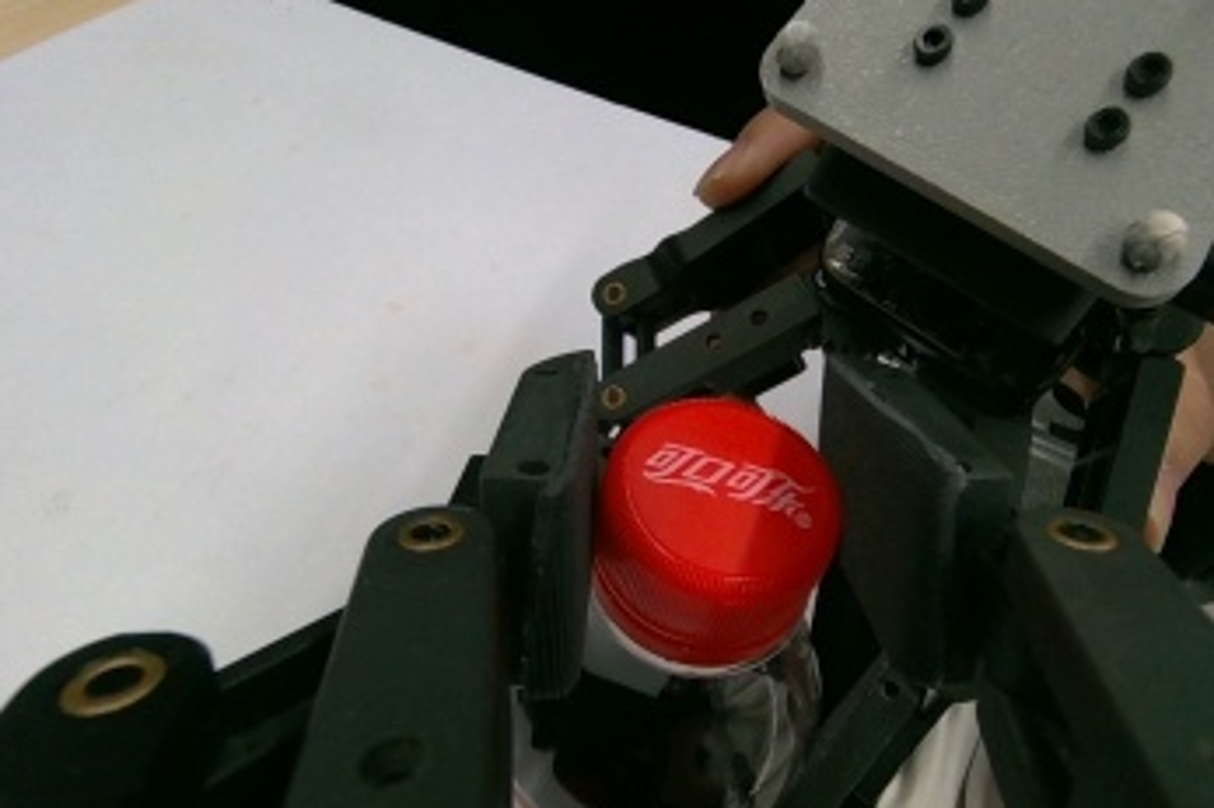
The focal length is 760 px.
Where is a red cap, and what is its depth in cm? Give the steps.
Pixel: (715, 522)
Opposite edges: (717, 400), (717, 666)
Size in pixels = 666 − 400 = 266 px
True size ≈ 3.6 cm
Distance = focal length × true size ÷ size in pixels = 760 × 3.6 ÷ 266 = 10.3 cm
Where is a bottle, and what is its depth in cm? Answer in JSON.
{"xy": [669, 743], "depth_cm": 12.9}
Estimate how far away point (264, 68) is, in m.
0.453
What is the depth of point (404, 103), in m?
0.463
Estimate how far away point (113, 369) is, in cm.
30.8
